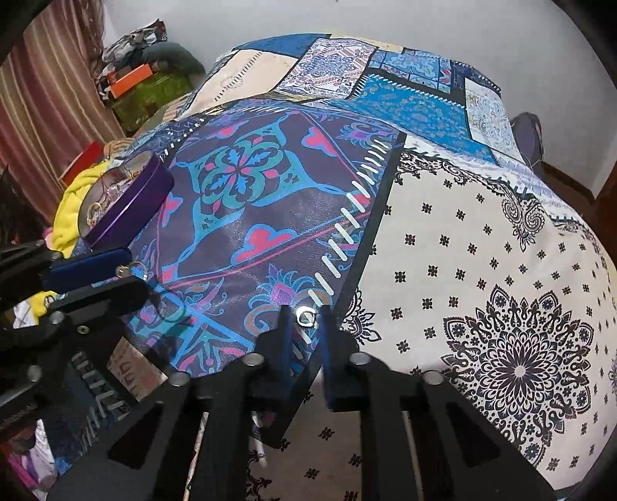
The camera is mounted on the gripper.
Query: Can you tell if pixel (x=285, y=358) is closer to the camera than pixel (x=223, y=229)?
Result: yep
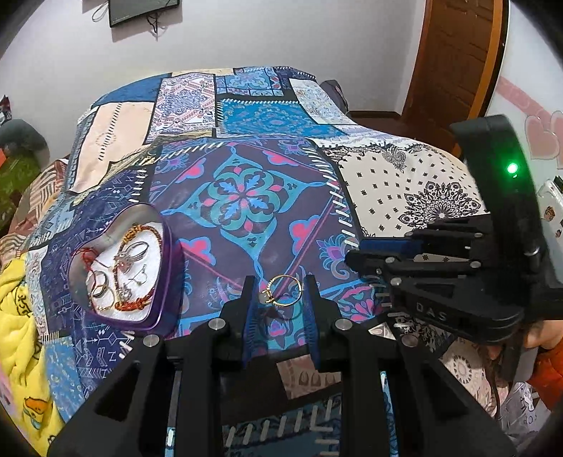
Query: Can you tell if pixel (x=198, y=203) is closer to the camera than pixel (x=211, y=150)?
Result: yep
